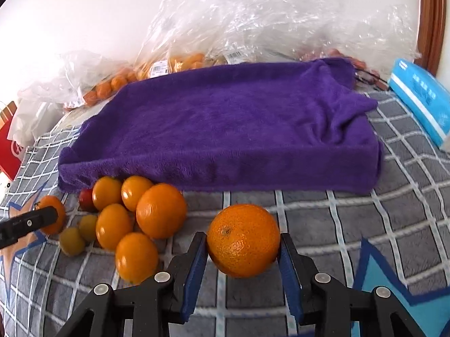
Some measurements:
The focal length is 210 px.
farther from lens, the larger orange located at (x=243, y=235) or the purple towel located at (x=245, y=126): The purple towel.
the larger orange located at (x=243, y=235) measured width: 1.4 in.
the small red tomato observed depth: 6.4 in.
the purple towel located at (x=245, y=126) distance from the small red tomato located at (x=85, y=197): 7.2 in.
